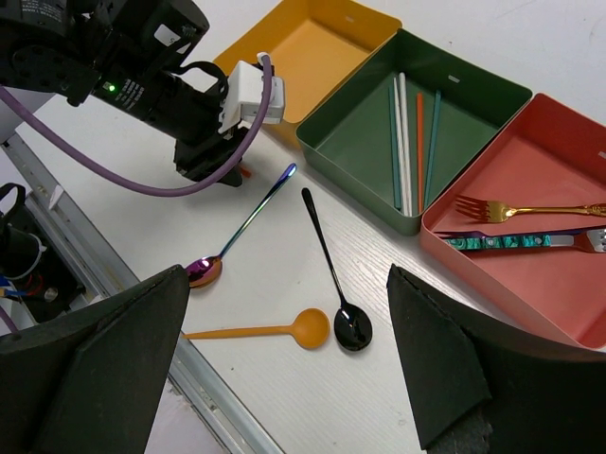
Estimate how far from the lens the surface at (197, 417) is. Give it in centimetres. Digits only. 38.4
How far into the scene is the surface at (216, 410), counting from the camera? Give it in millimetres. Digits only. 400
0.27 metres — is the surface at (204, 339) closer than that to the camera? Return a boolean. false
